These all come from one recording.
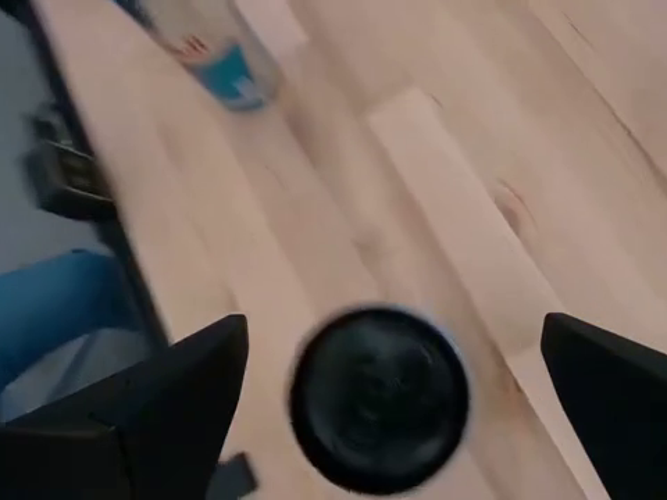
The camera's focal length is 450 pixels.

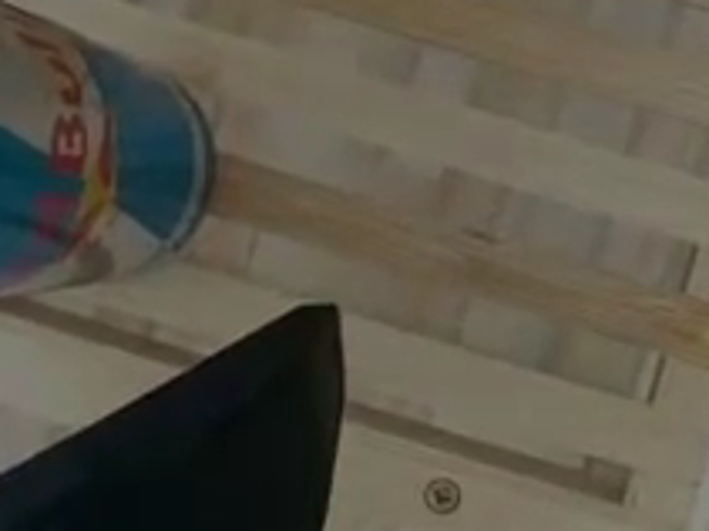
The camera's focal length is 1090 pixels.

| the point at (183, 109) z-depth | 9.6 inches |
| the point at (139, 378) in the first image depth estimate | 2.9 inches |
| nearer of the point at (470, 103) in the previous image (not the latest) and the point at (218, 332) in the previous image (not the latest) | the point at (218, 332) in the previous image (not the latest) |
